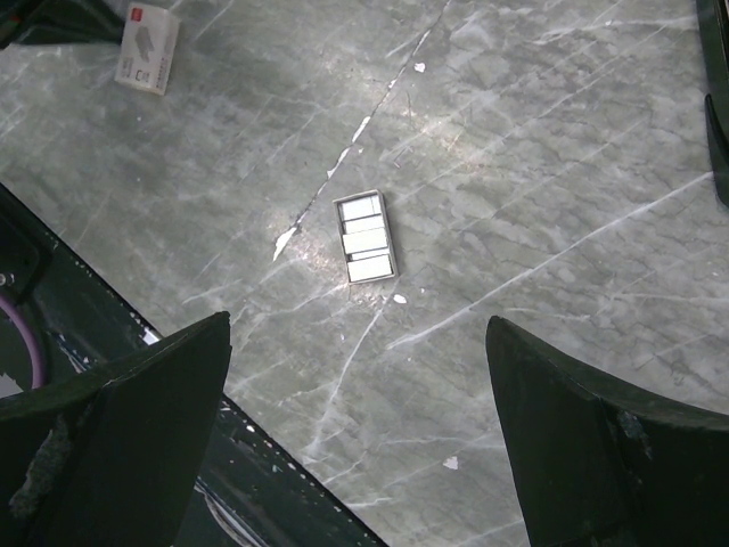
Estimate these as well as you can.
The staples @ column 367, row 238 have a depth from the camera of 274 millimeters.
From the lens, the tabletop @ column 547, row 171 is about 256 millimeters away.
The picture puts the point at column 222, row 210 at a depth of 313 millimeters.
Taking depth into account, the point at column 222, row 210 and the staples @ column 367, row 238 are 111 millimeters apart.
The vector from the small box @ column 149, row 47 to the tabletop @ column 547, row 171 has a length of 290 millimeters.
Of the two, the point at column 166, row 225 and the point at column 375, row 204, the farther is the point at column 166, row 225.
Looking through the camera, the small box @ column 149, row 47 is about 323 millimeters away.
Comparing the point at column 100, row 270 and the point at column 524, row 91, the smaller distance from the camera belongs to the point at column 524, row 91.
